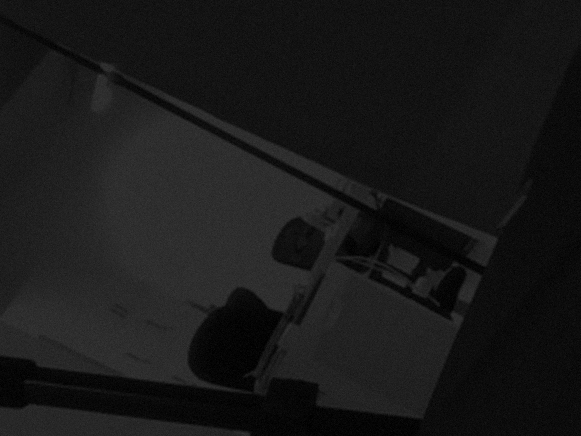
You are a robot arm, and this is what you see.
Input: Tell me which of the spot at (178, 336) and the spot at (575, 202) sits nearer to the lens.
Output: The spot at (575, 202).
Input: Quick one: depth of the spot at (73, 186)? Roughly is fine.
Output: 25 feet.
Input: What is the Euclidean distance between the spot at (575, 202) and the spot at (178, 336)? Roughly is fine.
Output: 22 feet.
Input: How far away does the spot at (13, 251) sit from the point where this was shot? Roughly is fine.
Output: 24 feet.
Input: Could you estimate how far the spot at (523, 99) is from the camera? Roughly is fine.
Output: 7 feet.
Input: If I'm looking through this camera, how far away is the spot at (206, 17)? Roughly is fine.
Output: 7 feet.
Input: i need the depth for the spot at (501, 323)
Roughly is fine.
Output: 2 feet.
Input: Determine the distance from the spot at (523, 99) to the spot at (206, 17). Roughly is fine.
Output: 2 feet.
